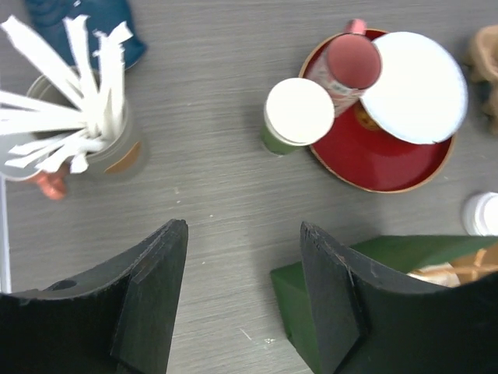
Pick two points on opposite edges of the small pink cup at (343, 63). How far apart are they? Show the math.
True size ≈ 8.0 cm
Opposite edges: (328, 47), (368, 88)
Apparent size = sqrt((368 - 328)^2 + (88 - 47)^2) = 57 px
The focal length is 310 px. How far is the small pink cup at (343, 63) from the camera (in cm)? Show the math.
Depth = focal length * true size / apparent size = 310 * 8.0 / 57 = 43.5 cm
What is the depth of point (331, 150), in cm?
52.5
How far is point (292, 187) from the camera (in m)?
0.511
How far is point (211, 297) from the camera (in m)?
0.464
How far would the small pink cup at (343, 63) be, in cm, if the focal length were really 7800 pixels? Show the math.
Depth = focal length * true size / apparent size = 7800 * 8.0 / 57 = 1094.7 cm
